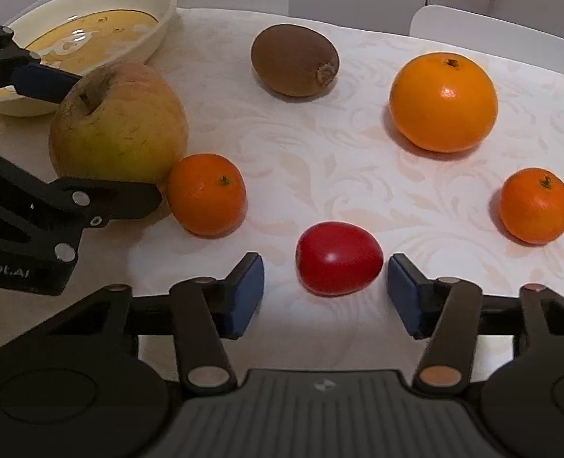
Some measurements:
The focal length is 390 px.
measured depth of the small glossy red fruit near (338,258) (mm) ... 148
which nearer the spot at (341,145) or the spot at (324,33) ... spot at (341,145)
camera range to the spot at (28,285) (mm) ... 103
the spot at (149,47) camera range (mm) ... 256
